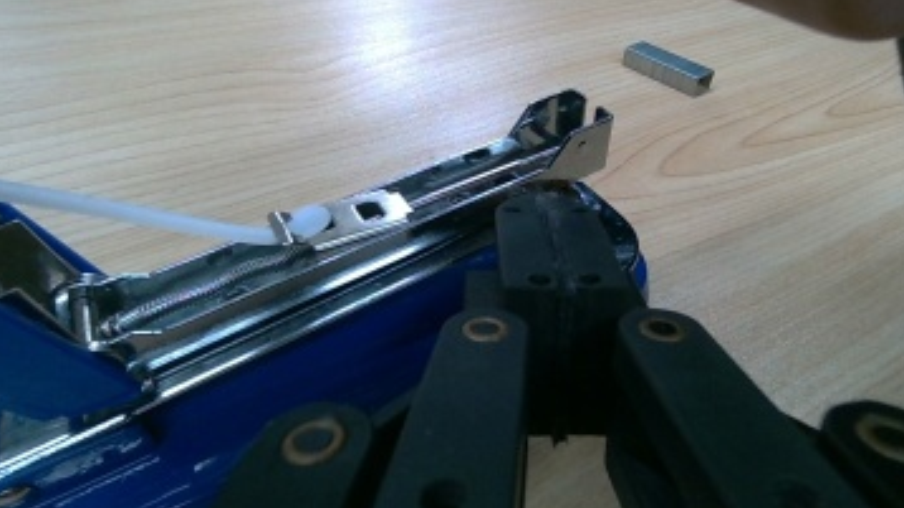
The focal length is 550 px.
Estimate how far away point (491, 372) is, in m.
0.060
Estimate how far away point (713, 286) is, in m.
0.138
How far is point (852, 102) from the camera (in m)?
0.218
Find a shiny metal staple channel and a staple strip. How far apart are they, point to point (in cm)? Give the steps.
Shiny metal staple channel: pixel (455, 180), depth ≈ 9.9 cm
Staple strip: pixel (667, 66), depth ≈ 21.9 cm
Difference across the image ≈ 9.4 cm
Depth difference = 21.9 - 9.9 = 12.0 cm
Straight-line distance = sqrt(difference across the image^2 + depth difference^2) = sqrt(9.4^2 + 12.0^2) = 15.2 cm
